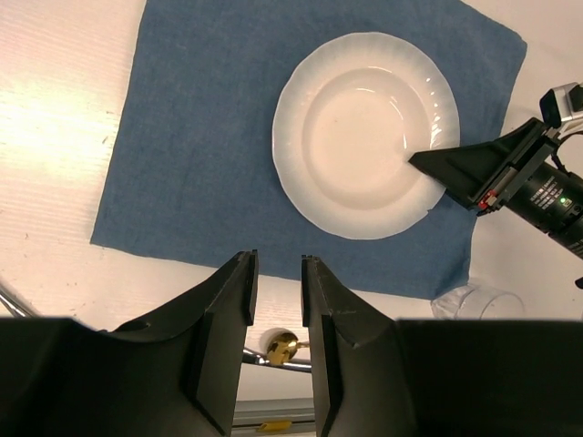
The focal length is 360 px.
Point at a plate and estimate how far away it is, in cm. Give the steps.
Position in the image: (355, 137)
Edge pixels: (332, 234), (395, 37)
Apparent size = √((395 - 332)² + (234 - 37)²) = 207 px
Real size ≈ 21.1 cm
Distance = focal length × real size / apparent size = 360 × 21.1 / 207 = 36.7 cm
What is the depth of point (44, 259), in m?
0.328
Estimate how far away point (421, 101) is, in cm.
39.9
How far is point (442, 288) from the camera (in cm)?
50.3
